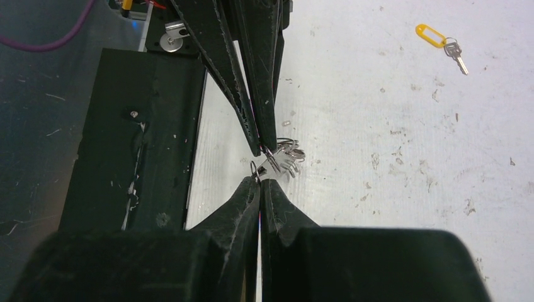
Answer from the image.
If the camera pans left, does the yellow tag at pixel (427, 33) leave the frame earlier or later than whatever is at the centre right now?
A: earlier
B: later
A
Which way, right or left, should you tell someone standing in front of the camera and facing it to turn so the silver key at pixel (453, 50) is straight ahead?
A: right
B: left
B
